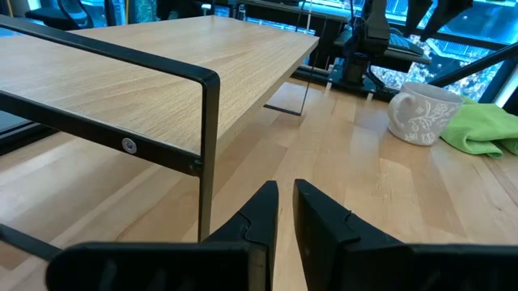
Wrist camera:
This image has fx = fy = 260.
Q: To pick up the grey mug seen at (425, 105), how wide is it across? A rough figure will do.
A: 10 centimeters
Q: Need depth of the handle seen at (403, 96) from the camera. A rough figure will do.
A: 48 centimeters
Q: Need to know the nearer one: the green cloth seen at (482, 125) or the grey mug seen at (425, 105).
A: the grey mug
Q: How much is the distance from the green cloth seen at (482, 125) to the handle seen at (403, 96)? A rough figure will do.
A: 22 centimeters
